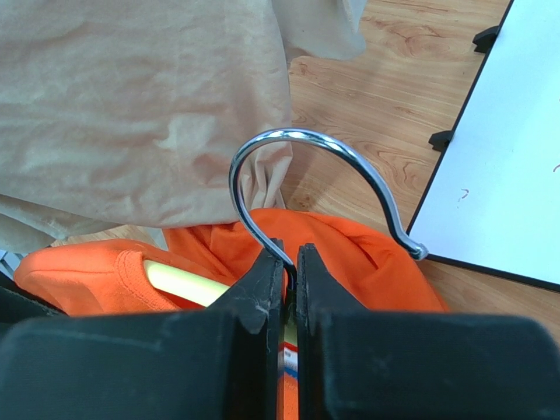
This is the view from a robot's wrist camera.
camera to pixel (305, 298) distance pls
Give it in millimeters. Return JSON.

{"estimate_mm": 91}

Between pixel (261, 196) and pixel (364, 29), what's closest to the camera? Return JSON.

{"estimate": "pixel (261, 196)"}

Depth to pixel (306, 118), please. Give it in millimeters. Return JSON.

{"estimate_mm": 551}

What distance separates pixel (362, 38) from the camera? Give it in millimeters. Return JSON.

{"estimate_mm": 341}

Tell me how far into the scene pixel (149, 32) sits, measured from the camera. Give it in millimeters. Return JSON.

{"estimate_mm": 284}

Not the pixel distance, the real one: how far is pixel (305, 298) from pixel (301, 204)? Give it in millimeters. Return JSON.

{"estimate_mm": 415}

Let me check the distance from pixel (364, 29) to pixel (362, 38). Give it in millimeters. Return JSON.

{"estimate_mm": 258}

